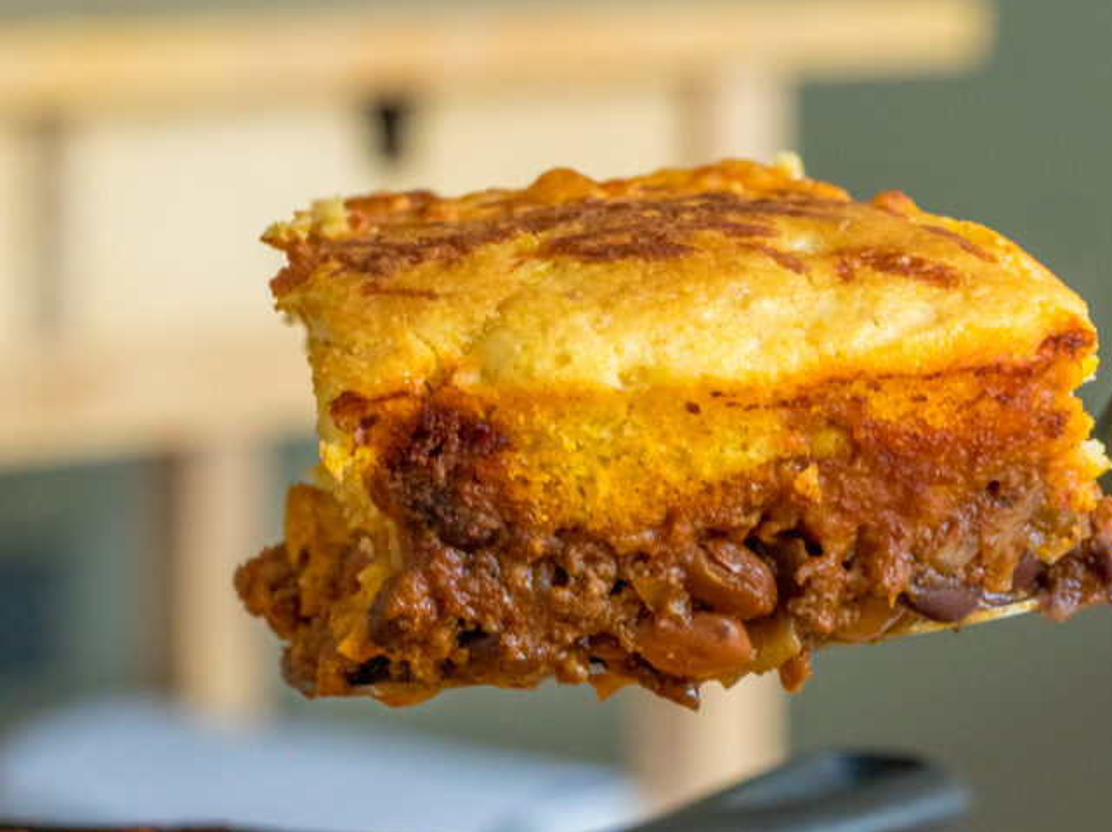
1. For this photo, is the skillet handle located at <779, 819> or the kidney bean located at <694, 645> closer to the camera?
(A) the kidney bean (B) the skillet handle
A
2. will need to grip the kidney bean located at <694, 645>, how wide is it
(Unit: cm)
0.7 centimetres
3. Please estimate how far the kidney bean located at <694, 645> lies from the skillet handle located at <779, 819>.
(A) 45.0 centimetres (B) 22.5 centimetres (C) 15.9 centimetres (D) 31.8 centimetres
C
